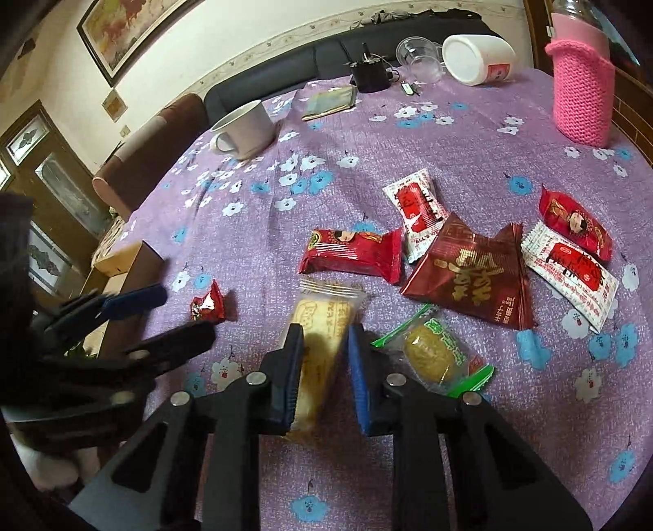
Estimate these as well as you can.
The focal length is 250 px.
Q: Depth of pixel (178, 186) from the viewer?
A. 38.1cm
B. 54.5cm
A: A
Q: How far away does pixel (531, 282) sit from the point where this was shot?
A. 4.9cm
B. 10.1cm
A: B
Q: Find the distance between pixel (335, 372) and the camera.
A. 11.6cm
B. 3.1cm
C. 6.0cm
A: A
Q: What distance is pixel (208, 355) from the camera at?
A. 15.4cm
B. 26.6cm
C. 79.0cm
D. 45.8cm
A: A
